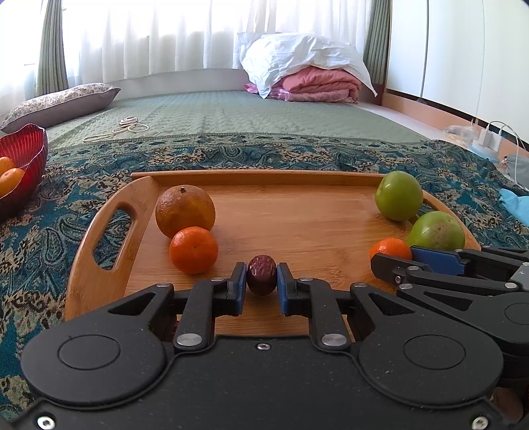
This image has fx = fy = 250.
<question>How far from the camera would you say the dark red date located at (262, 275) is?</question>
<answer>about 14.5 centimeters</answer>
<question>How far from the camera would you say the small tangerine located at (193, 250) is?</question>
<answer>about 16.7 centimeters</answer>
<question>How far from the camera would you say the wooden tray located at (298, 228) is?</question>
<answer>about 23.8 centimeters</answer>
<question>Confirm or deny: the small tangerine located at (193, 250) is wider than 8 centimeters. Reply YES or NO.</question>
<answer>NO</answer>
